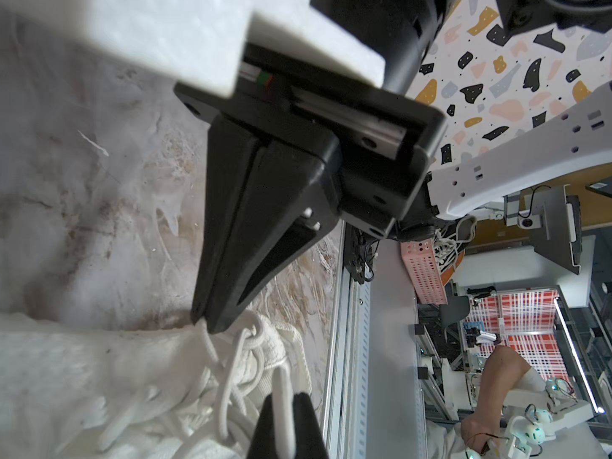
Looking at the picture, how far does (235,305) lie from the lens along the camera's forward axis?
113 mm

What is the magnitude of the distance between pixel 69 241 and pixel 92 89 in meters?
0.085

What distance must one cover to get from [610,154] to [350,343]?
337mm

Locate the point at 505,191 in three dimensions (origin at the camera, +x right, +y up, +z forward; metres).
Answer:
(0.247, 0.043, 0.375)

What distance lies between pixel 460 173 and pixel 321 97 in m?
0.371

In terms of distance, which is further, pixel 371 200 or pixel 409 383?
pixel 409 383

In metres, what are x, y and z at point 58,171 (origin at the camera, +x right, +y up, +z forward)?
(-0.124, 0.027, 0.135)

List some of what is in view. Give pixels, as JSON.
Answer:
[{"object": "flat white lace", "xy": [283, 415]}, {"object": "strand", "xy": [210, 340]}]

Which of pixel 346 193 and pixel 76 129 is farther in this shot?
pixel 76 129

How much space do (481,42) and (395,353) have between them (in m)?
0.606

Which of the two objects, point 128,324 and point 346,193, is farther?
point 128,324

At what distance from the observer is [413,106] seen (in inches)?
3.57

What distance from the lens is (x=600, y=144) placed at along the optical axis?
30.2 cm

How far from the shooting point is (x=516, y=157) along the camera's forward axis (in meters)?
0.359

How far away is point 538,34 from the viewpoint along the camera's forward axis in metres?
0.581

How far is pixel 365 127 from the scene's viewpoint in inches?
3.77

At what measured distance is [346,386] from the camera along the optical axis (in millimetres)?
371

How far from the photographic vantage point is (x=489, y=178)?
1.243 feet
